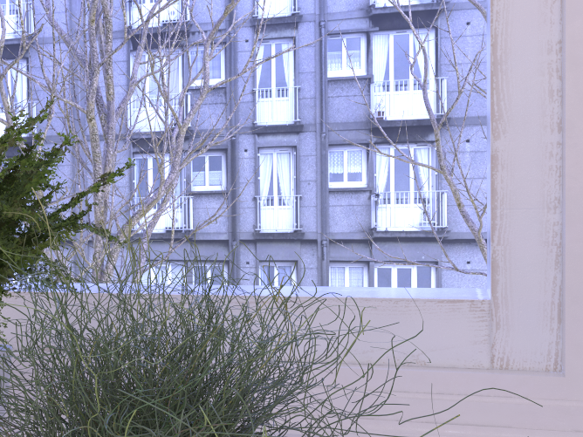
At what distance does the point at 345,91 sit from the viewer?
4609 mm

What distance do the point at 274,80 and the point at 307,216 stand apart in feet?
2.77

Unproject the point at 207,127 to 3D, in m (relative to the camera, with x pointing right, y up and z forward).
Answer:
(-0.52, 0.56, 4.79)

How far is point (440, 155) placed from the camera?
109 inches

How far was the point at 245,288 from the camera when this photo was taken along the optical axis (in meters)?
1.44

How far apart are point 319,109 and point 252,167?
1.74 ft

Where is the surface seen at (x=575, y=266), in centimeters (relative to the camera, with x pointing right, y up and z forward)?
(42, -7, 117)

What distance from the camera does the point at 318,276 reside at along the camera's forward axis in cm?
465

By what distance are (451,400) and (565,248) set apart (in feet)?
0.94

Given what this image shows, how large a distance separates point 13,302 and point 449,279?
3394 mm

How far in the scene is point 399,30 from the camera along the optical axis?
14.9ft

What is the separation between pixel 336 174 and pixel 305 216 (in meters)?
0.32

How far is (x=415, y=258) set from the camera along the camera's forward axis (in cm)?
453

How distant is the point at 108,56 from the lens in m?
2.89

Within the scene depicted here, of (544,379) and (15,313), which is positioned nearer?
(544,379)

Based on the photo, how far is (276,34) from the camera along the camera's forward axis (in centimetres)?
469

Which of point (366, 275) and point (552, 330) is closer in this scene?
point (552, 330)

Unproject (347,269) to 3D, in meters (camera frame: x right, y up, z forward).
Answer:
(0.33, -0.30, 4.61)

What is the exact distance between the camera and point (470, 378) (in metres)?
1.20

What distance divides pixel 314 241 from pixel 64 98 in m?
2.08

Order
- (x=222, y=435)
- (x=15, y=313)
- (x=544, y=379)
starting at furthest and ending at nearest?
(x=15, y=313) → (x=544, y=379) → (x=222, y=435)

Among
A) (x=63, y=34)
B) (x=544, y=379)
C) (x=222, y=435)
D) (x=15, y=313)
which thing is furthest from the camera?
(x=63, y=34)

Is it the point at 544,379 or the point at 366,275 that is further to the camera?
the point at 366,275
